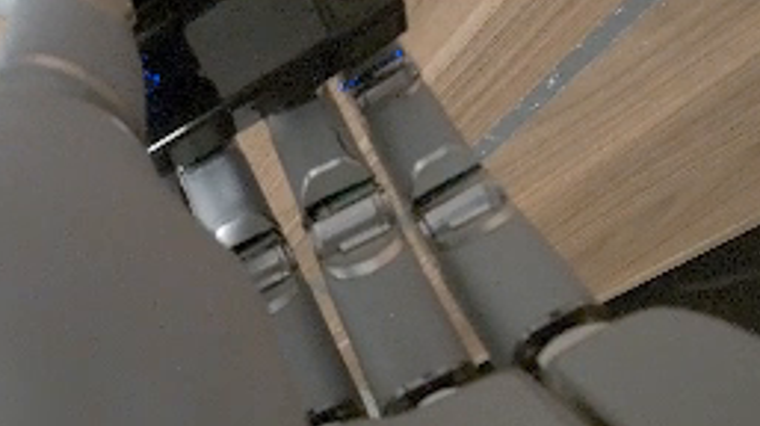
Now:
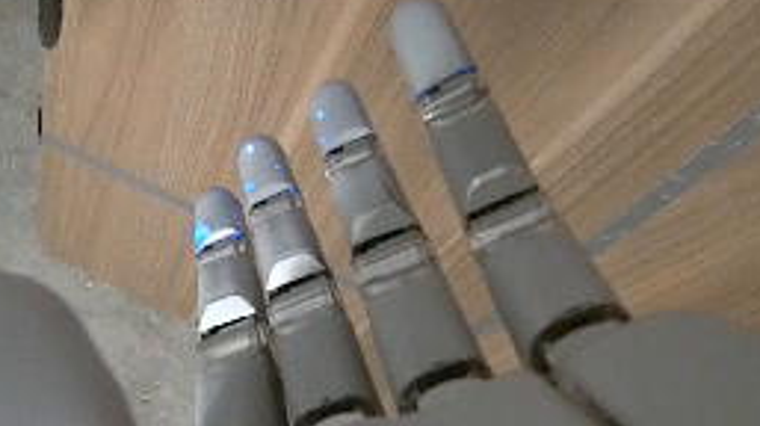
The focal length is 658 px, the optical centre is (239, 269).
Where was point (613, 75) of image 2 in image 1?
[429, 54]
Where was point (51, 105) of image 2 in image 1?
out of view
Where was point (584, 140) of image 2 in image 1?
hidden
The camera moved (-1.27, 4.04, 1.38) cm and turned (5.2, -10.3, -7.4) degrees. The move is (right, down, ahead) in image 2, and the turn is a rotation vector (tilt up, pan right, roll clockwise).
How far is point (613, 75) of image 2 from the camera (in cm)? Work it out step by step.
Same point in image 1: (429, 54)
Lens distortion: small, but non-square pixels can throw off triangulation
Estimated depth ≈ 42.1 cm
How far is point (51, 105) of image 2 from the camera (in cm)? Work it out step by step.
Same point in image 1: out of view, so can't triangulate
Estimated depth ≈ 62.6 cm
